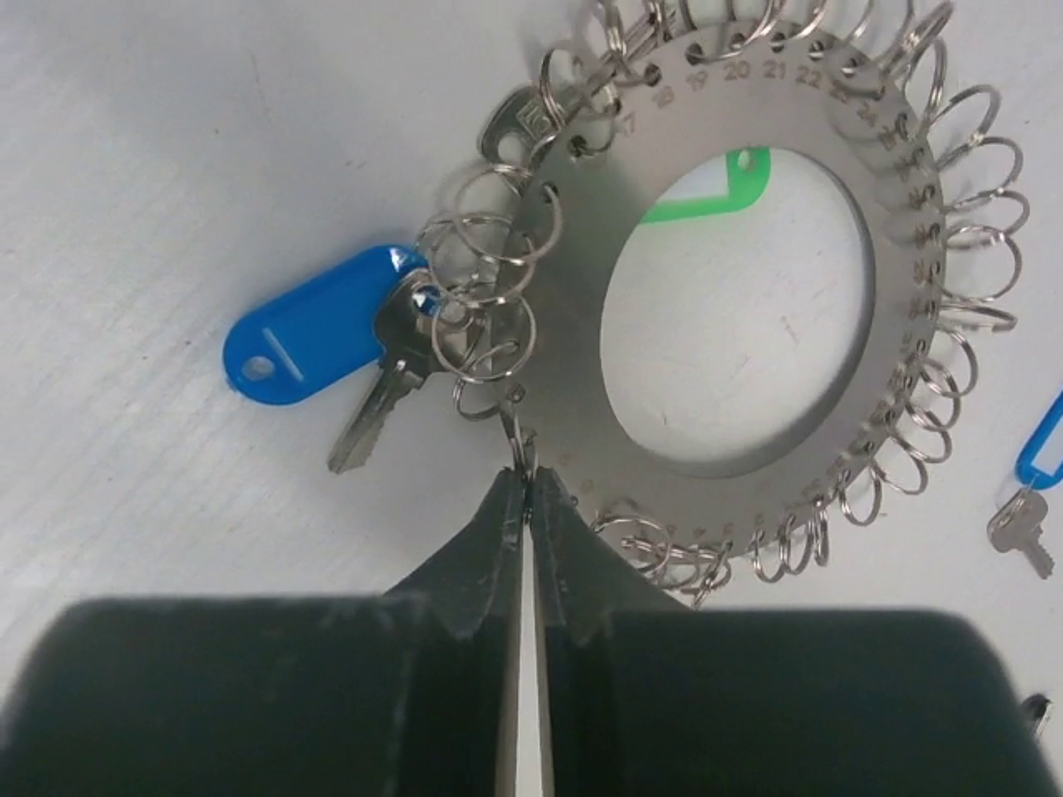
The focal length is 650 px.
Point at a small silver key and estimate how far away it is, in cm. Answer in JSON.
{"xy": [1017, 530], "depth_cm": 24.6}
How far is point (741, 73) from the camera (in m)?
0.149
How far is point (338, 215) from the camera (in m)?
0.134
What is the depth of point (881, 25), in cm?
15.9
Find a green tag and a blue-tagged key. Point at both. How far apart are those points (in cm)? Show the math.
Green tag: pixel (695, 198), depth ≈ 15.9 cm
Blue-tagged key: pixel (293, 347), depth ≈ 13.3 cm
Difference in the image plane ≈ 9.7 cm
Depth difference = 15.9 - 13.3 = 2.6 cm
Distance = √(difference in the image plane² + depth difference²) = √(9.7² + 2.6²) = 10.0 cm
